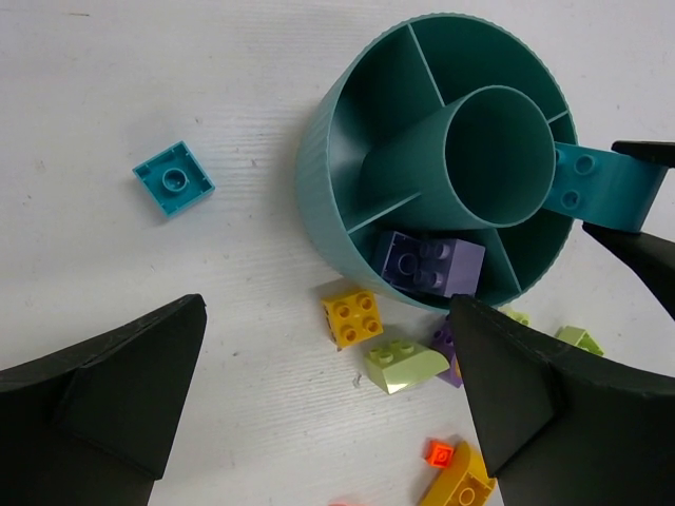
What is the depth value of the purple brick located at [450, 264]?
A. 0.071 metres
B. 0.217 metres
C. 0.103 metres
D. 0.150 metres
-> B.
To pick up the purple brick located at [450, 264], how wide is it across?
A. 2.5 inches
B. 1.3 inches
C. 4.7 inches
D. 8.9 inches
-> B.
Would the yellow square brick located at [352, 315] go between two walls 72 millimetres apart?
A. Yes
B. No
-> A.
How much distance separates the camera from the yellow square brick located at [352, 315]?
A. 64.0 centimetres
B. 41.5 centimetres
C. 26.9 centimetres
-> C.
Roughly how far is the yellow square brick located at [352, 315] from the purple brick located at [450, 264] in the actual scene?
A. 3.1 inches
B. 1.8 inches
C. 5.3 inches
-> A.
